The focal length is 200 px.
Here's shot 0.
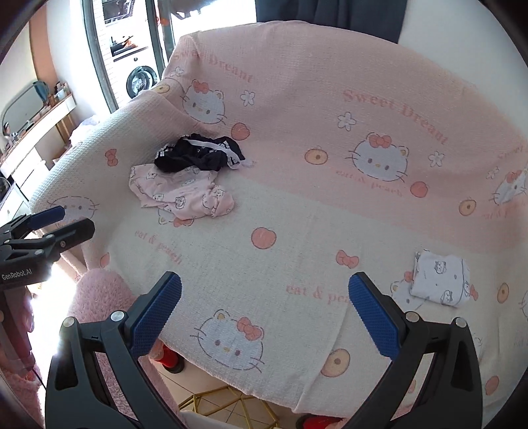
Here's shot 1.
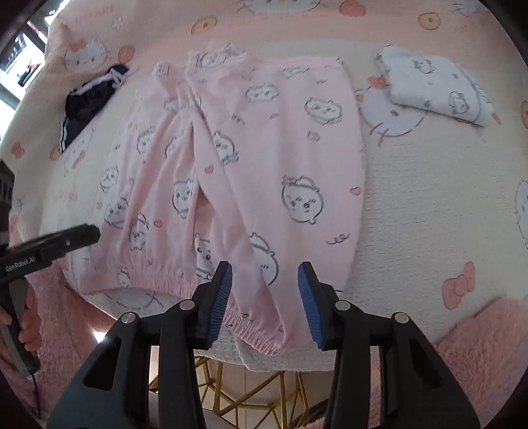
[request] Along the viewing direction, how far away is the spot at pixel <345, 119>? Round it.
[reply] It's roughly 17cm from the lens.
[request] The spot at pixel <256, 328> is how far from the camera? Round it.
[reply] The camera is 13cm from the spot at pixel <256, 328>.
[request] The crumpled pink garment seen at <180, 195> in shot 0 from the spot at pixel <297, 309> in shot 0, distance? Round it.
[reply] 39cm
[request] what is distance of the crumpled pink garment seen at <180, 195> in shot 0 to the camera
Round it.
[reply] 49cm, roughly.
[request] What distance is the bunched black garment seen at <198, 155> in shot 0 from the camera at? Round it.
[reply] It's roughly 54cm from the lens.
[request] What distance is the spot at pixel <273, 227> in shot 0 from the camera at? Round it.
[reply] Roughly 46cm from the viewpoint.
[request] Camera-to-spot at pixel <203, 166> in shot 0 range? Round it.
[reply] Close to 53cm.
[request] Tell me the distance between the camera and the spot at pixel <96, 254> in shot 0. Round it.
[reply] I'd estimate 39cm.
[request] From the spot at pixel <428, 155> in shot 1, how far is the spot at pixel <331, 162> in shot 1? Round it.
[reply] Close to 11cm.
